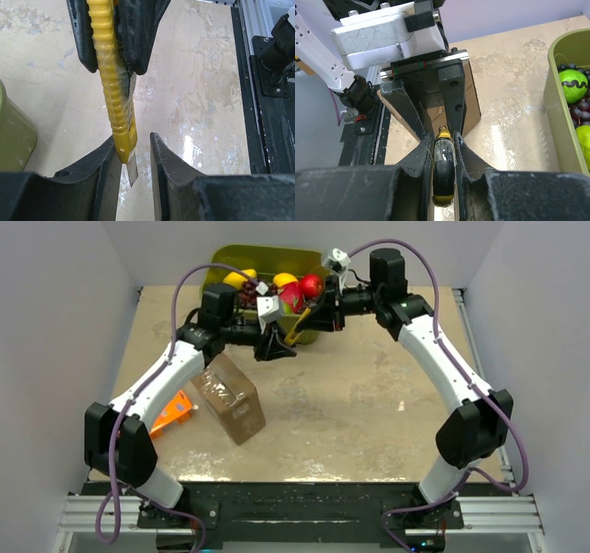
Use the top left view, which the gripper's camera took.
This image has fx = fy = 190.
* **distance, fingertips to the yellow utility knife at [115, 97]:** 6.9 cm
